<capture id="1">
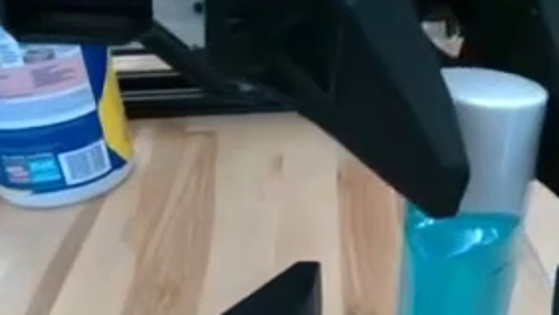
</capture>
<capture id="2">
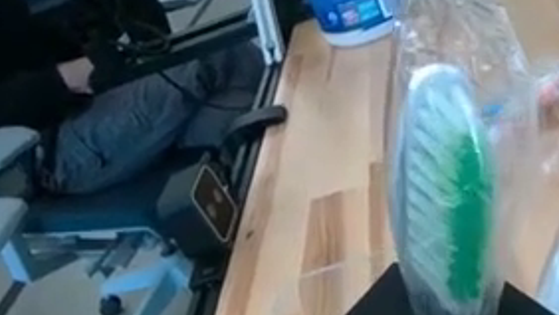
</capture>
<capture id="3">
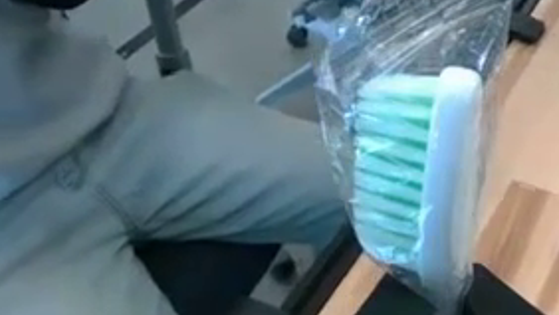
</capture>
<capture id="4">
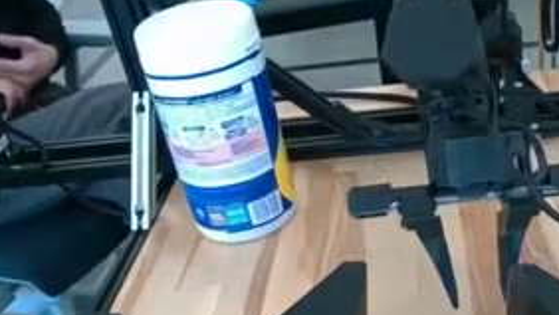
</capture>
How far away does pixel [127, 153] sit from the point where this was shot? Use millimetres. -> About 850 millimeters from the camera.
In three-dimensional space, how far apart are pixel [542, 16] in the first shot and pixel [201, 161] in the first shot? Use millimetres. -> 464 millimeters
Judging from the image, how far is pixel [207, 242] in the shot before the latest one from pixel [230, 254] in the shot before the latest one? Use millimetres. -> roughly 33 millimeters
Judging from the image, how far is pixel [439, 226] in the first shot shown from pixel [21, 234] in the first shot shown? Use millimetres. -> Somewhere around 442 millimeters.
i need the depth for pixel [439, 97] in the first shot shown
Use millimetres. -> Maybe 99 millimeters.
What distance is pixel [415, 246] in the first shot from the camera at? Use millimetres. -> Depth: 112 millimeters.
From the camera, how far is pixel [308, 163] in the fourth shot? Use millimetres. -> 753 millimeters.
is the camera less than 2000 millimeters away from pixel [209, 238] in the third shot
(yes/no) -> Yes
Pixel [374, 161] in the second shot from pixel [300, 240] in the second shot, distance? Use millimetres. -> Best guess: 88 millimeters.
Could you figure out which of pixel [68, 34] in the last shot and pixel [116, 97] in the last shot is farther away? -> Pixel [68, 34] in the last shot is more distant.
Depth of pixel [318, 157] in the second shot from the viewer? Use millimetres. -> Looks like 505 millimeters.
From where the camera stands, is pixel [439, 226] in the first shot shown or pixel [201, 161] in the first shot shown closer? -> Pixel [439, 226] in the first shot shown, it seems.
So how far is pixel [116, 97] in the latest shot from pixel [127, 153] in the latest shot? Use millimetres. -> I get 443 millimeters.
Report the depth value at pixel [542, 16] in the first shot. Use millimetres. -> Pixel [542, 16] in the first shot sits about 114 millimeters away.
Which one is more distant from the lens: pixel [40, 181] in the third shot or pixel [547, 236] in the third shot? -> I think pixel [40, 181] in the third shot.
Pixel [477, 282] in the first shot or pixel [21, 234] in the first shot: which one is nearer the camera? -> It looks like pixel [477, 282] in the first shot is nearer.
